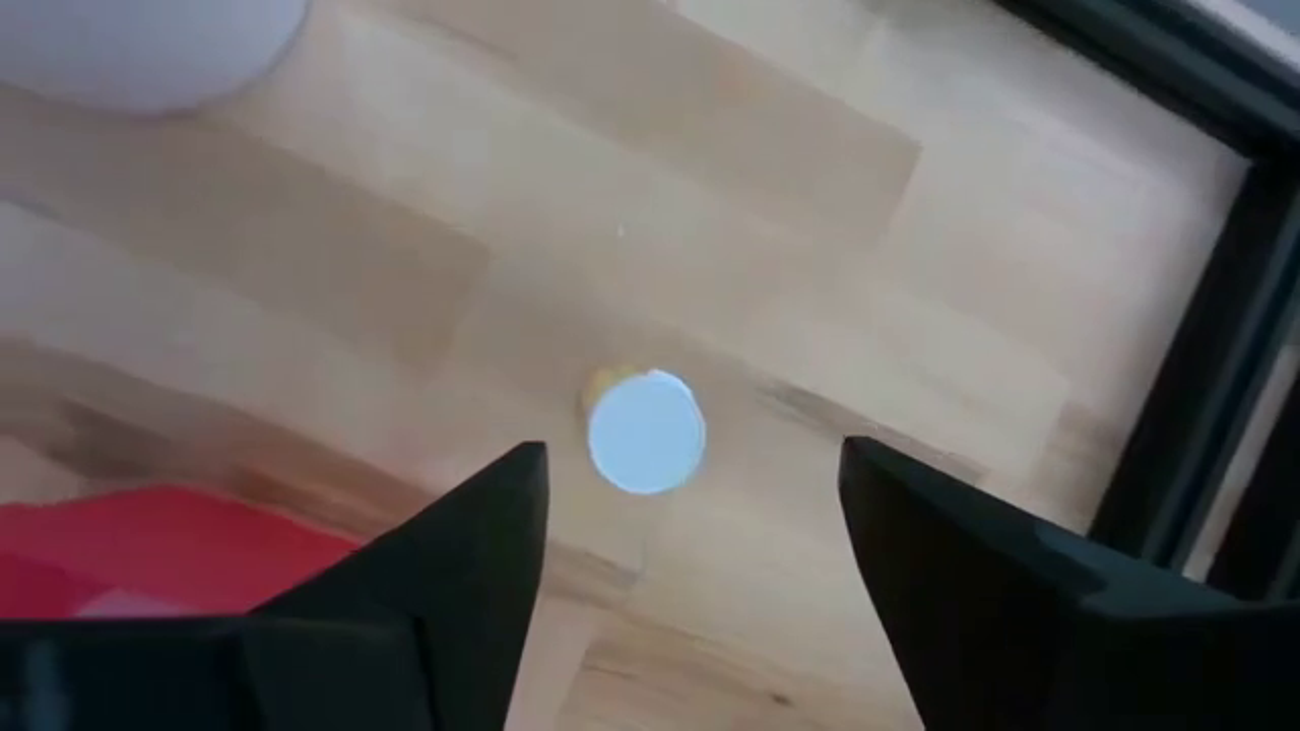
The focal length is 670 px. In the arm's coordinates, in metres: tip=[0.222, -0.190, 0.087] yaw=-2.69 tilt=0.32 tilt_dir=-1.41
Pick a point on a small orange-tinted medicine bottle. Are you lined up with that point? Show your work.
Small orange-tinted medicine bottle: at (648, 431)
Spot straight below the gripper: (681, 437)
Offset right in the picture ≈ -0.007 m
Offset up in the picture ≈ 0.001 m
Picture right, in the arm's axes = (cos(yaw), sin(yaw)) = (cos(-2.69), sin(-2.69)) = (-0.900, -0.436)
Picture up, in the arm's axes = (-sin(yaw), cos(yaw)) = (0.436, -0.900)
Move = offset right × picture right + offset up × picture up = -0.007 × (-0.900, -0.436) + 0.001 × (0.436, -0.900) = (0.007, 0.002) m
Target = tip + move = (0.222, -0.190) + (0.007, 0.002) = (0.229, -0.188) m
Distance to move = √(0.007² + 0.002²) = 0.007 m
Lined up (within 0.02 m)? 0.007 < 0.02, so yes
